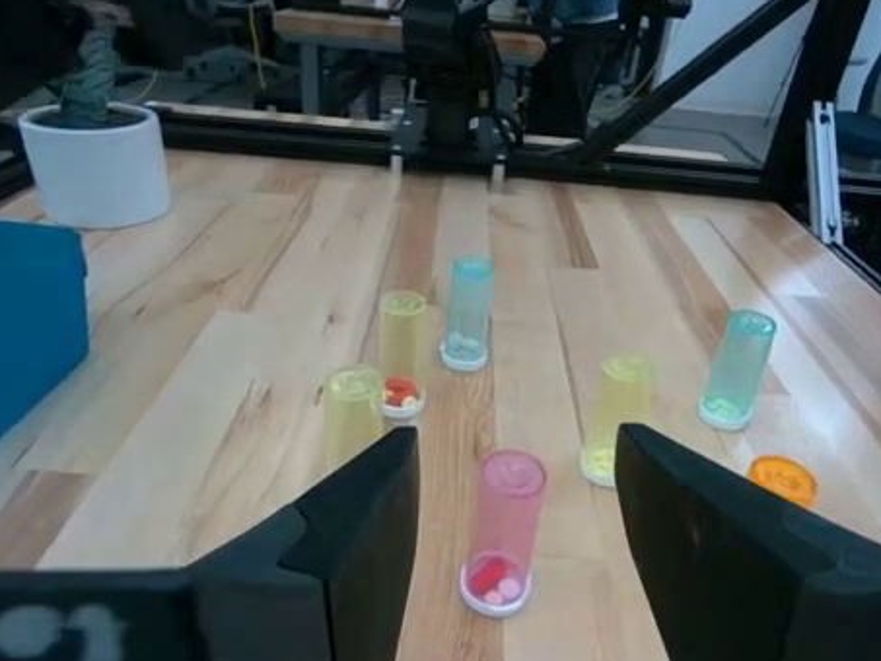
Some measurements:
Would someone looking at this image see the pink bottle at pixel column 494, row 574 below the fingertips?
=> yes
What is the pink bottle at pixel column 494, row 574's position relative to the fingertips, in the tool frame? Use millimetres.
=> 0 millimeters to the left, 101 millimeters down and 90 millimeters forward
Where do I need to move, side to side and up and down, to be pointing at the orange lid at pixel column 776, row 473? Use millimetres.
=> 98 millimeters to the right and 63 millimeters down
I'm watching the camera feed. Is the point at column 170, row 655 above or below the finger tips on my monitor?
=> below
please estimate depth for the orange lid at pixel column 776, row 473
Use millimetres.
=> 220 millimeters
